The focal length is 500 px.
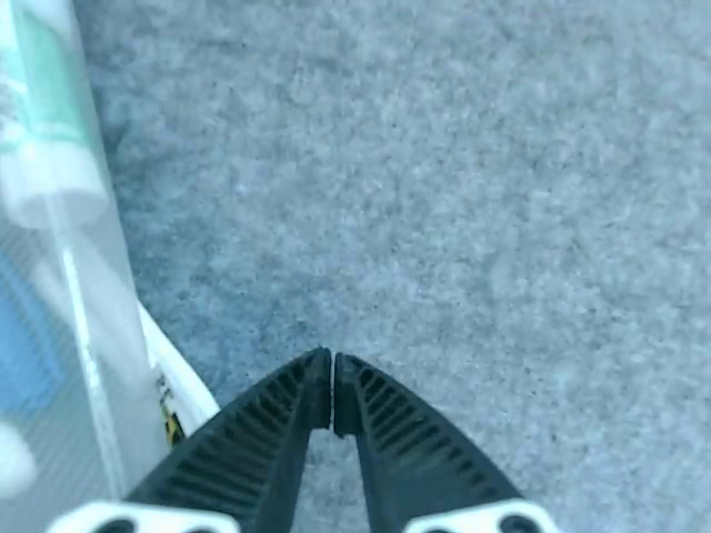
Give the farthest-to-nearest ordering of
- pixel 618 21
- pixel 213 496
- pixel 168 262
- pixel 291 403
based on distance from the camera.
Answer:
1. pixel 618 21
2. pixel 168 262
3. pixel 291 403
4. pixel 213 496

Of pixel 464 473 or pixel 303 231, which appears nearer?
pixel 464 473

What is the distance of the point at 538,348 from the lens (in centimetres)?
13.8

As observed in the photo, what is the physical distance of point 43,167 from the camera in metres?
0.108

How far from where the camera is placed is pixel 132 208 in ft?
0.448

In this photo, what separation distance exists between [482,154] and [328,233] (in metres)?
0.051

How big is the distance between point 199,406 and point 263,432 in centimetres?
3.1

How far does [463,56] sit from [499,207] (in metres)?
0.047

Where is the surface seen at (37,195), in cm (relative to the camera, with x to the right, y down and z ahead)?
(-7.1, -1.5, 10.8)

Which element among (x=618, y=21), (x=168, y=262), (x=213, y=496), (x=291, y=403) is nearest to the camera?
(x=213, y=496)

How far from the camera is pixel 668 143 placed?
151 millimetres

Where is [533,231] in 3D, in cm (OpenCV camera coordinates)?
(4.7, -1.0, 14.3)

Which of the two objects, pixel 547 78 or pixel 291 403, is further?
pixel 547 78

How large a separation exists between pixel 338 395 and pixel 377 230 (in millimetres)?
48

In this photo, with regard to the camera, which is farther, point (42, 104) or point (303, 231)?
point (303, 231)

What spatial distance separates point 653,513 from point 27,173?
6.88 inches

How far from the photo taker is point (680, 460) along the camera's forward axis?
137 millimetres

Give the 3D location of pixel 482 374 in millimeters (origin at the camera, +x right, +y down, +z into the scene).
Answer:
(31, 29, 136)

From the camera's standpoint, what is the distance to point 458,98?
0.148m

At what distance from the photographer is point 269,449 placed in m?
0.090

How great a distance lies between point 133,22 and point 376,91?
0.072 metres

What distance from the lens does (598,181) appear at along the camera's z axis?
0.147 m

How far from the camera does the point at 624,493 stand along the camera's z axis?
0.134 metres
